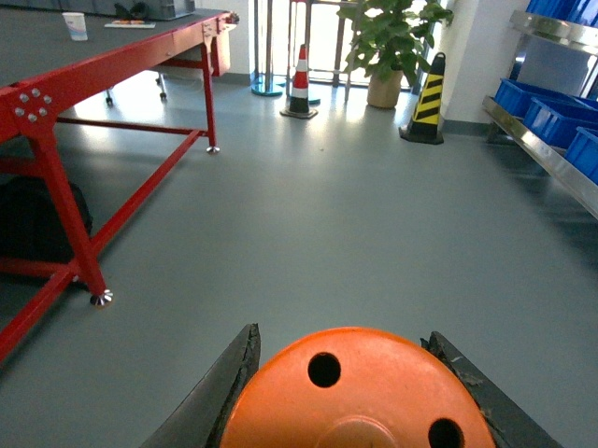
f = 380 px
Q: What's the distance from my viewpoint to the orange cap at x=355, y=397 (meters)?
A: 0.064
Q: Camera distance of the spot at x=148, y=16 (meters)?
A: 1.955
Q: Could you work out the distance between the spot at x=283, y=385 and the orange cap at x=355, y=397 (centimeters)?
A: 1.3
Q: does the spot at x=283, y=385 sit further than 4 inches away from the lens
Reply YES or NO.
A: NO
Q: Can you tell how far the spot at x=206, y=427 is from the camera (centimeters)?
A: 6.3
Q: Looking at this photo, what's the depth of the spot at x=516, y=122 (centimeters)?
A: 246.6
